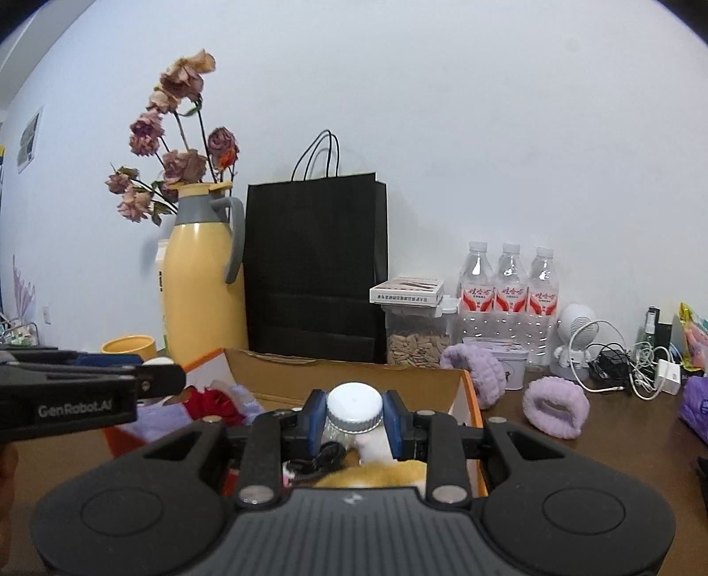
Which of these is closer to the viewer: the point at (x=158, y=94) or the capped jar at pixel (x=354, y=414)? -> capped jar at pixel (x=354, y=414)
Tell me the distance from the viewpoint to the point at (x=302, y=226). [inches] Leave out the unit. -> 22
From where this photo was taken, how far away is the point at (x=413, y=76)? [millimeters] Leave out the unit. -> 521
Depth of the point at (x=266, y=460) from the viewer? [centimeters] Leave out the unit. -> 7
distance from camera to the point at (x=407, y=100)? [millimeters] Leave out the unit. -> 539
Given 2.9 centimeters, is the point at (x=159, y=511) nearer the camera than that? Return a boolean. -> False
